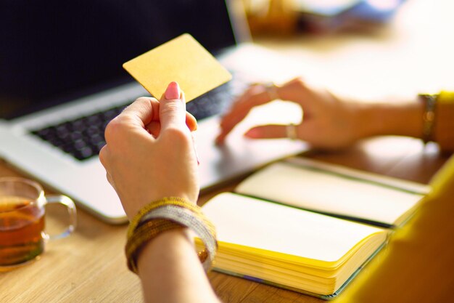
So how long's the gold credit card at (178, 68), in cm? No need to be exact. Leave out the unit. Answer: 9
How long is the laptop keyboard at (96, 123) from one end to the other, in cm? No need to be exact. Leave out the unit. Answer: 24
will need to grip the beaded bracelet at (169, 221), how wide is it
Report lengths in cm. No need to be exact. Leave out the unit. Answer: 6
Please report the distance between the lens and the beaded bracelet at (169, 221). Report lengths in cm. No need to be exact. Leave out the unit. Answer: 68
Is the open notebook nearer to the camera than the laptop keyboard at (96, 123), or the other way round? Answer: open notebook
